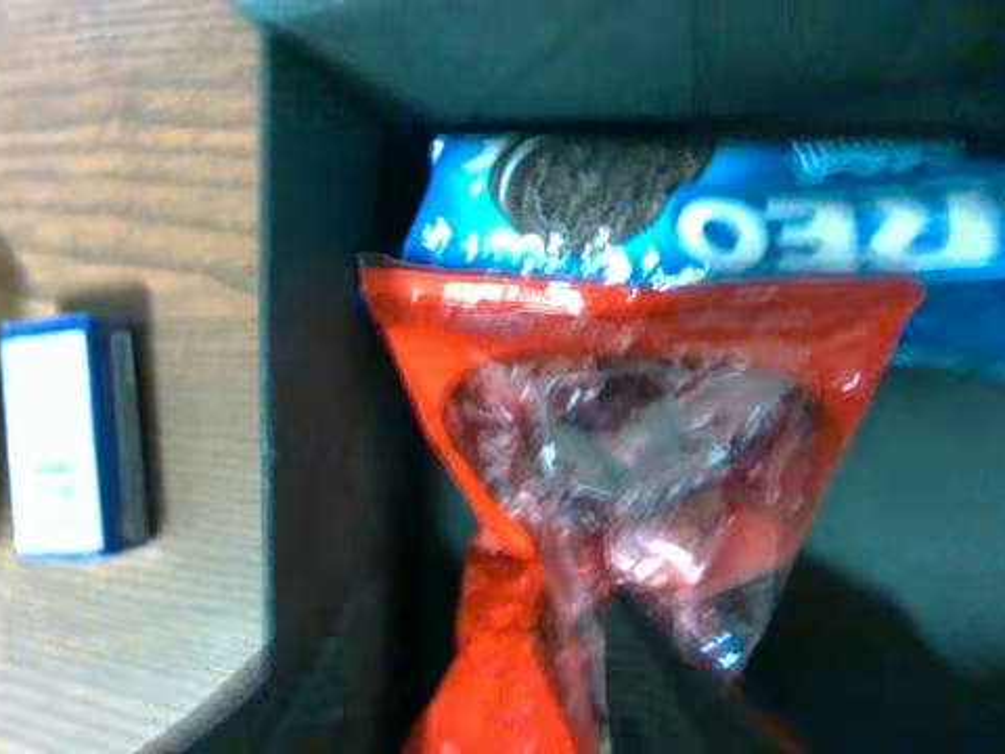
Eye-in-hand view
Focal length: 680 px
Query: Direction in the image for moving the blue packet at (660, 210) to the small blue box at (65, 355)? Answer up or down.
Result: down
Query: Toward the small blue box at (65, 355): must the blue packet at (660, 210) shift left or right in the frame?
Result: left
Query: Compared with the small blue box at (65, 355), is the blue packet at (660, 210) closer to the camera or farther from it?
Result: closer
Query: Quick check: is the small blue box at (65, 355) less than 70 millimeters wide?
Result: yes
